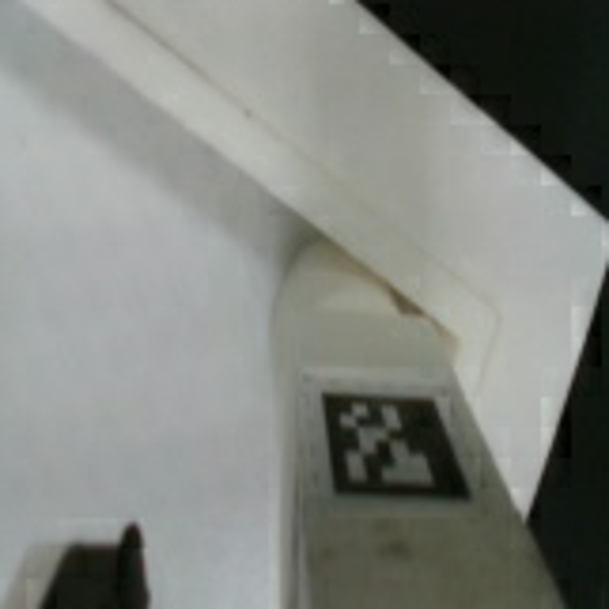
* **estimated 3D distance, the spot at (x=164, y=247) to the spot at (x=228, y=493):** 4 centimeters
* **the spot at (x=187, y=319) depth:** 16 centimeters
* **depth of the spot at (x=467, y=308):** 14 centimeters
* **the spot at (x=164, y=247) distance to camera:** 15 centimeters
